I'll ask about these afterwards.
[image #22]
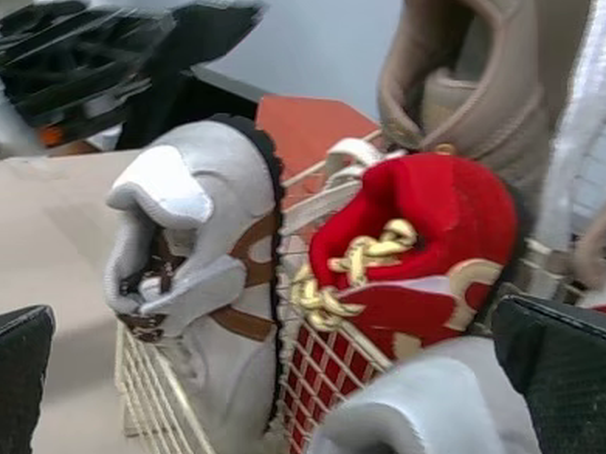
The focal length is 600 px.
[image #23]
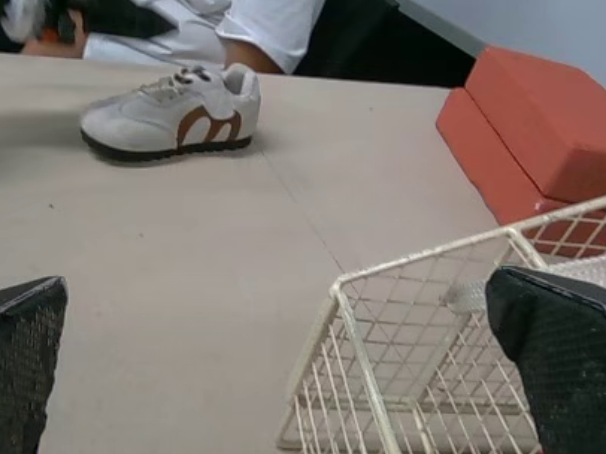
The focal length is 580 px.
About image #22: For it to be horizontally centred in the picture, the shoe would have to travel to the right.
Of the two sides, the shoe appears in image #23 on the left.
